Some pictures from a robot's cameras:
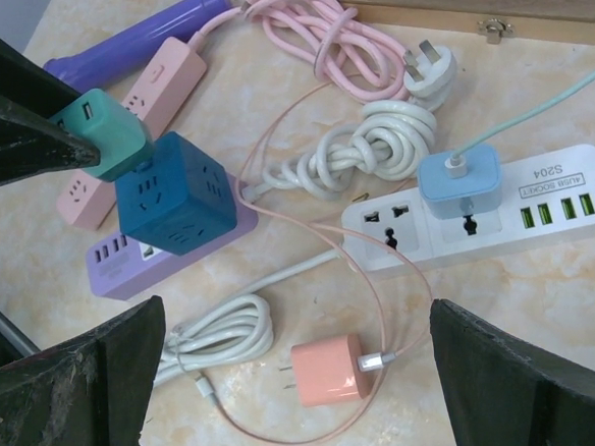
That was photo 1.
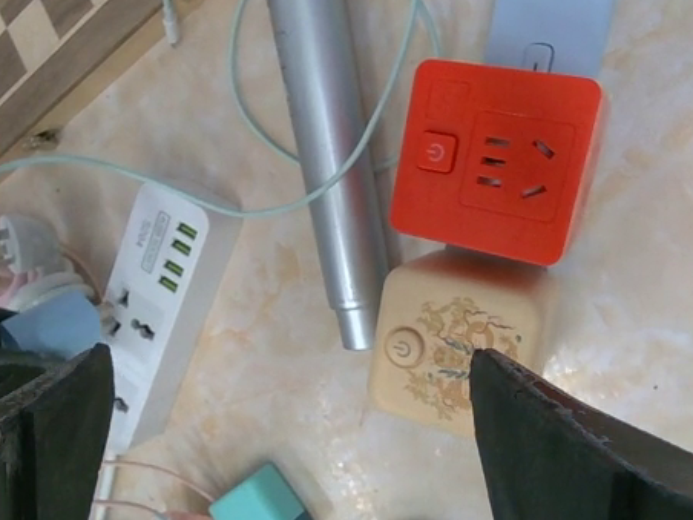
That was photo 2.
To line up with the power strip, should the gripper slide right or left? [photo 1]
right
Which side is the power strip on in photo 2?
left
